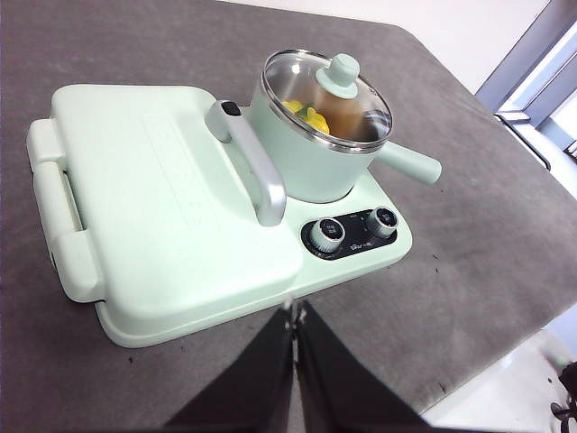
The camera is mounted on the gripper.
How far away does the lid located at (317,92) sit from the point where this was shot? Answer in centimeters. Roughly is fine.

About 43 centimeters.

